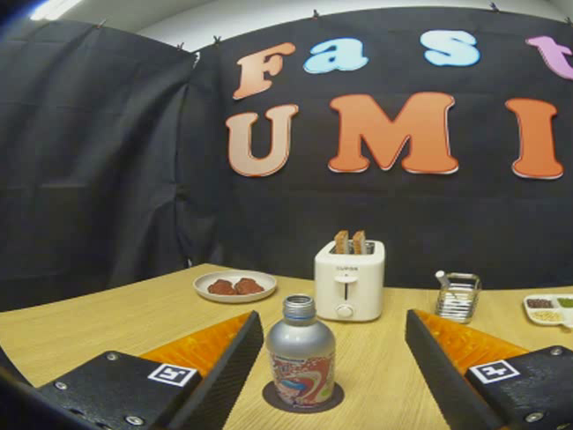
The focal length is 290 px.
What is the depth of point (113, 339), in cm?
34.9
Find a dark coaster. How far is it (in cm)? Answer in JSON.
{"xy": [271, 399], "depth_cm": 27.1}
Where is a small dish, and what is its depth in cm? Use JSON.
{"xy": [221, 276], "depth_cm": 78.6}
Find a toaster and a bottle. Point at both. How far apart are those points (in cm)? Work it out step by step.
Toaster: pixel (346, 271), depth ~ 51.4 cm
Bottle: pixel (300, 337), depth ~ 24.8 cm
Offset in the image plane ~ 6.4 cm
Depth offset = 51.4 - 24.8 = 26.6 cm
Total distance = sqrt(offset in the image plane**2 + depth offset**2) = sqrt(6.4**2 + 26.6**2) = 27.4 cm
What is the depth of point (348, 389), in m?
0.306
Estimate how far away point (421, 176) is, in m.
0.818
